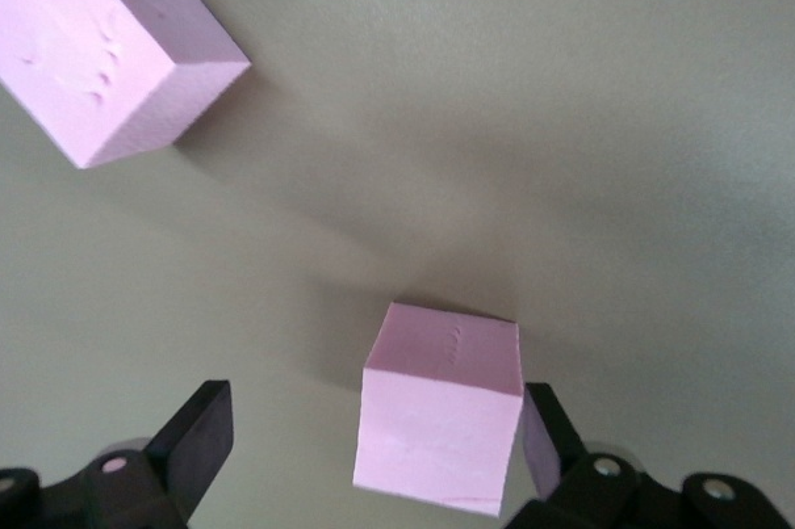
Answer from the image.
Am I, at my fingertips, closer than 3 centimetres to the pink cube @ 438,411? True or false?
false
